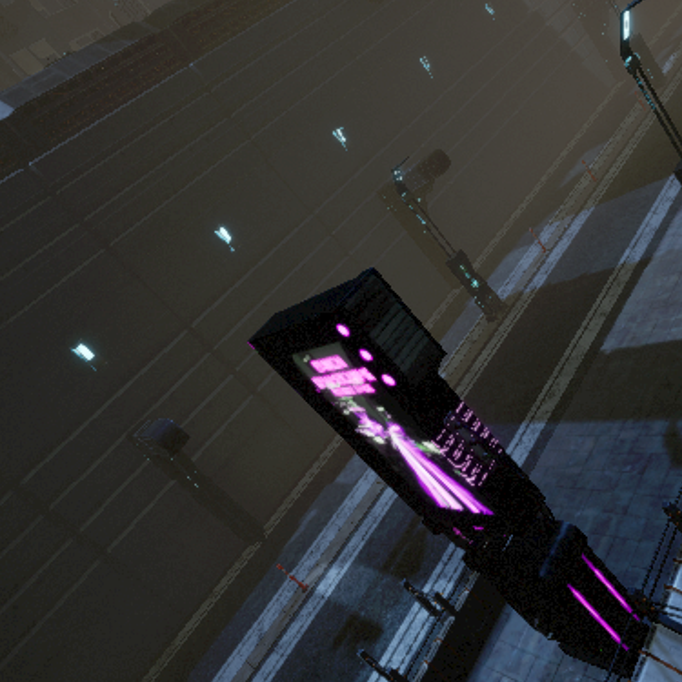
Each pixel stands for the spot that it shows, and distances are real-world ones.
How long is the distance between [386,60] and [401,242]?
24.5 ft

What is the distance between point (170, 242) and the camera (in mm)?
18514

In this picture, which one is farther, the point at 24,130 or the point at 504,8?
the point at 504,8

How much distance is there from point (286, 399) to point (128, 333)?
5.17 metres

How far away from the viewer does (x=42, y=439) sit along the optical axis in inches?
644

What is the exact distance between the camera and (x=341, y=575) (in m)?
13.3

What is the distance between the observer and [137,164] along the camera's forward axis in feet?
59.6

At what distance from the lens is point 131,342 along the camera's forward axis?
17640mm

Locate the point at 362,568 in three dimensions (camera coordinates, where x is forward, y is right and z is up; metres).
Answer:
(12.93, 0.55, -5.02)

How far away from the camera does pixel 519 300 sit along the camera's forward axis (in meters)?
17.9

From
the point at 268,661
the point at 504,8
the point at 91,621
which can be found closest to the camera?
the point at 268,661

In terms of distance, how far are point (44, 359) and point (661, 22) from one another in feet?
127

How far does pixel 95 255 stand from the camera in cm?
1736

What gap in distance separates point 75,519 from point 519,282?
14689 mm

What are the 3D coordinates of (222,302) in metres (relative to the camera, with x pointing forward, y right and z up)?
(18.79, -3.57, 1.21)

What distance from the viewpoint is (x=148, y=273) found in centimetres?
1811

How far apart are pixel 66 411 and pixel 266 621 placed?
7723 mm

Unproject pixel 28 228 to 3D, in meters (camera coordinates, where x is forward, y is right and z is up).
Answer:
(16.65, -8.19, 3.02)

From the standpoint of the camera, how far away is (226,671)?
1375cm

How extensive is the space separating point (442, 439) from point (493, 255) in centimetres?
1868

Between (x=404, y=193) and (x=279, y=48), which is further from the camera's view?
(x=279, y=48)

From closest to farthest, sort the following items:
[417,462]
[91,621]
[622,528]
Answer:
[417,462] < [622,528] < [91,621]

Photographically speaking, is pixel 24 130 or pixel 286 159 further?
pixel 286 159
